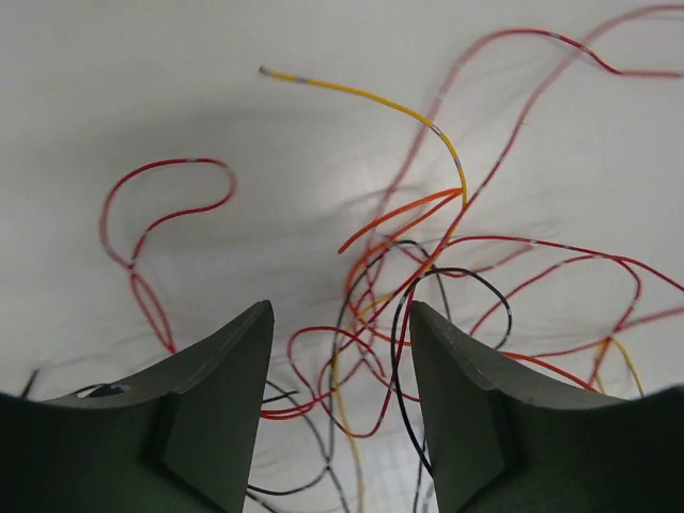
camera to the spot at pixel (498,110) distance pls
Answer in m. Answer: 0.178 m.
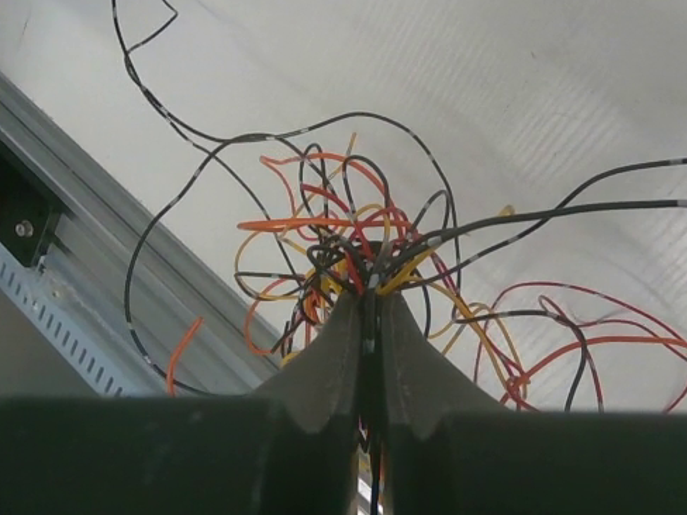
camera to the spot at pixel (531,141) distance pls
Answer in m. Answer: 0.271 m.
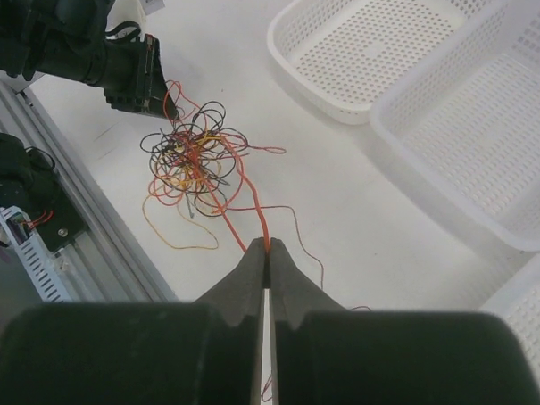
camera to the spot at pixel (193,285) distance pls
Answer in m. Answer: 0.515 m.
